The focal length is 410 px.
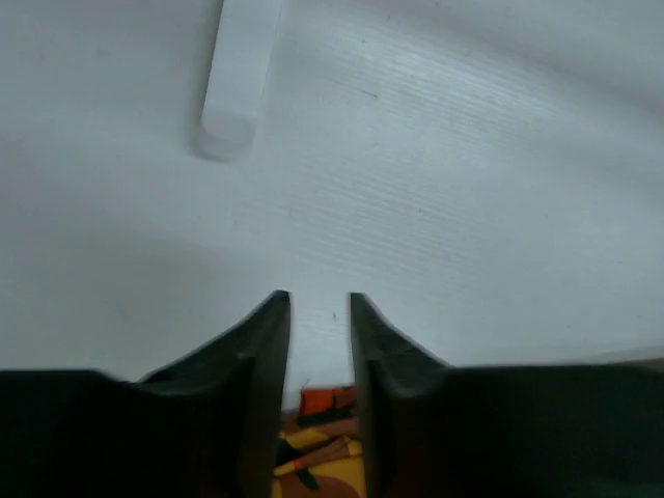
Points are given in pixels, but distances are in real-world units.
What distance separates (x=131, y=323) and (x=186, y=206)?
3.40 inches

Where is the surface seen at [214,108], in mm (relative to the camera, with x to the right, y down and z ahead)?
(-65, -79, 219)

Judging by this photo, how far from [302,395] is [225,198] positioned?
15.4 centimetres

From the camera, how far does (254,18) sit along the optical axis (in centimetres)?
20.8

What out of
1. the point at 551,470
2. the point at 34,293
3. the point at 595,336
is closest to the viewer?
the point at 551,470

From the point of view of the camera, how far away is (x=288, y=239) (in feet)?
0.87

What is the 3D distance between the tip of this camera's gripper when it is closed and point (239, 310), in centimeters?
13.9

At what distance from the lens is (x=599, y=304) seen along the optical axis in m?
0.33

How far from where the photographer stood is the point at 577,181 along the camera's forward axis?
291 mm

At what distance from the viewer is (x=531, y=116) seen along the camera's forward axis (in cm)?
27.1

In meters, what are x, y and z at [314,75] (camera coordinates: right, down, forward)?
(-0.012, -0.107, 0.240)

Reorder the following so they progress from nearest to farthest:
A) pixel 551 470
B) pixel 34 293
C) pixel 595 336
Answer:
1. pixel 551 470
2. pixel 34 293
3. pixel 595 336

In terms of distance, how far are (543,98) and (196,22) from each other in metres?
0.22

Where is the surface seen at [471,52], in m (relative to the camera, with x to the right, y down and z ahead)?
(0.086, -0.127, 0.252)

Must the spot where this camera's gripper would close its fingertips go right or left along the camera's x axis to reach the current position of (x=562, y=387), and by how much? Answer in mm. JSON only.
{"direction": "right", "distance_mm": 24}

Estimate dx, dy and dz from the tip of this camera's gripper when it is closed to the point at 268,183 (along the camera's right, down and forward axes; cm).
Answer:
(-3.6, -6.1, 10.4)

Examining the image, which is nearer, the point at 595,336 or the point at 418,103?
the point at 418,103

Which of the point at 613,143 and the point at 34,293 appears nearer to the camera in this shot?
the point at 34,293

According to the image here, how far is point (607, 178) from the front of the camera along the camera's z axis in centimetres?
29.5

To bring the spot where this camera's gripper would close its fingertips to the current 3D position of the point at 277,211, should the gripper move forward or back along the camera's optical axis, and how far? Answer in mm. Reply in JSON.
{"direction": "forward", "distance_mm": 110}

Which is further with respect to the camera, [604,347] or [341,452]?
[604,347]

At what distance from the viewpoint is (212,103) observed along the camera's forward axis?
218 millimetres

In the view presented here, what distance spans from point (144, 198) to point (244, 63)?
0.324ft

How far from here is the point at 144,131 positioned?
0.23 metres

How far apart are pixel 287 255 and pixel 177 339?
0.09 meters

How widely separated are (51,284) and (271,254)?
136mm

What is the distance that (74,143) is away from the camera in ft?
0.75
